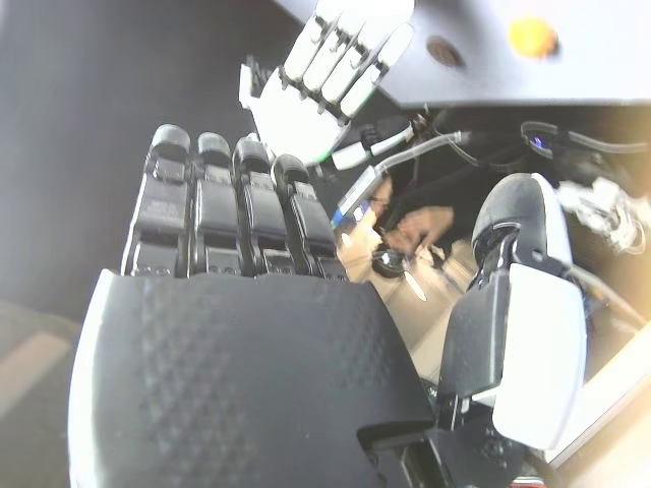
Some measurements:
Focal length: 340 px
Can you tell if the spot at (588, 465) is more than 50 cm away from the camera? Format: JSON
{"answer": false}
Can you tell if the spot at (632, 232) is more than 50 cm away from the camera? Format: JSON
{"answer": true}
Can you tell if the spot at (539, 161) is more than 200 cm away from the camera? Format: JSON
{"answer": false}
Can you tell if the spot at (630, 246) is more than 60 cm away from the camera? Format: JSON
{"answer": true}
